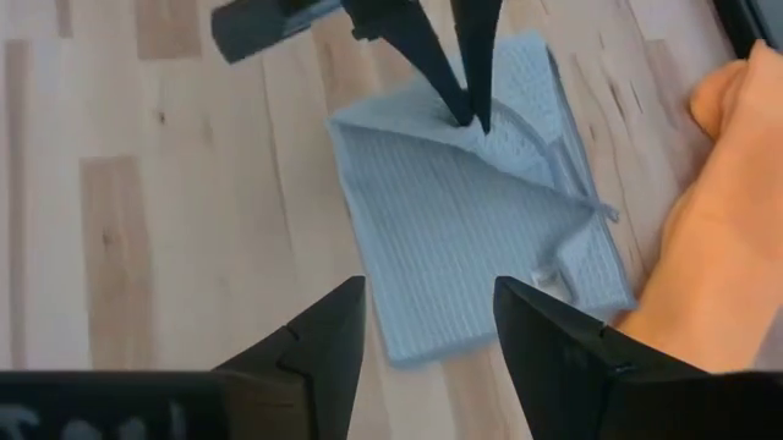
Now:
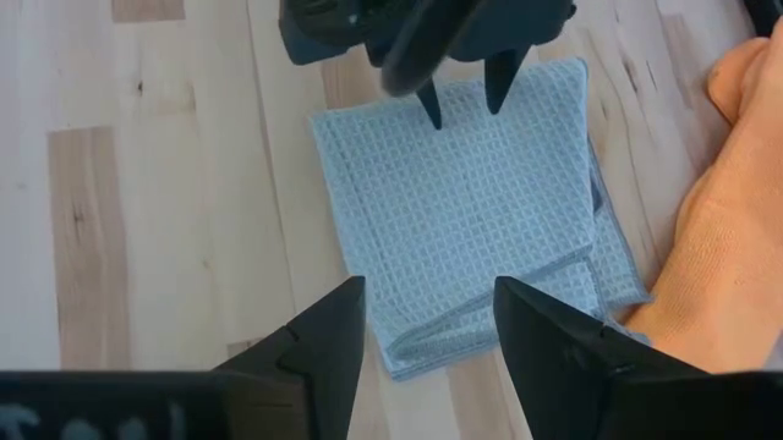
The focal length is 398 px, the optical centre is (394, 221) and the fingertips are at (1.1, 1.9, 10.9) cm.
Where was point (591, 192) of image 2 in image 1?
[581, 206]
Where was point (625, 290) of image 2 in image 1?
[614, 296]
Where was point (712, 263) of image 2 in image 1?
[696, 272]
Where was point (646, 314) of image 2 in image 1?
[635, 319]
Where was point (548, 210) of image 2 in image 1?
[544, 218]
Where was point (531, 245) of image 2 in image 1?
[528, 249]
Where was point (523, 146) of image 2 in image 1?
[516, 159]
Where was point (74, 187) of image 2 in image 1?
[103, 212]
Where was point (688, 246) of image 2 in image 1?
[673, 257]
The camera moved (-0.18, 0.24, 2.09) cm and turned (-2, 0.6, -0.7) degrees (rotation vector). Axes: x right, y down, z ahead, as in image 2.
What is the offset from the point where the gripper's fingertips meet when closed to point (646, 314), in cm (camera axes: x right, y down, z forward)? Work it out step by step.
Match in image 1: (635, 319)
Lens distortion: small
Without the rotation = (635, 319) rotated by (2, -0.6, 0.7) degrees = (626, 307)
Parallax in x = 626 - 646 = -20 px
Pixels from centre = 626 - 394 = 232 px
Depth = (focal length * move right - pixels from centre * move ahead) / parallax = (398 * (-0.18) - 232 * 2.09) / (-20) = (-71.64 - 484.88) / (-20) = -556.52 / (-20) = 27.8 cm
Right of the camera: about 17.8 cm
Down from the camera: about 6.6 cm
From the fingertips = (right, down, depth) - fingertips = (17.8, 6.6, 27.8) - (1.1, 1.9, 10.9) = (16.7, 4.7, 16.9) cm
Between the fingers? no
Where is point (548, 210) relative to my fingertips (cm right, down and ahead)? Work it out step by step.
Match in image 1: (544, 218)
Lens distortion: small
Without the rotation = (544, 218) rotated by (2, -0.6, 0.7) degrees = (539, 206)
Parallax in x = 539 - 548 = -9 px, too small to triangulate
Depth: about 28.6 cm
Right of the camera = (x - centre x) * depth / focal length = (548 - 394) * 28.6 / 398 = 11.1 cm
Down from the camera = (y - centre y) * depth / focal length = (210 - 221) * 28.6 / 398 = -0.8 cm
From the fingertips = (right, down, depth) - fingertips = (11.1, -0.8, 28.6) - (1.1, 1.9, 10.9) = (10.0, -2.7, 17.7) cm
Between the fingers? no
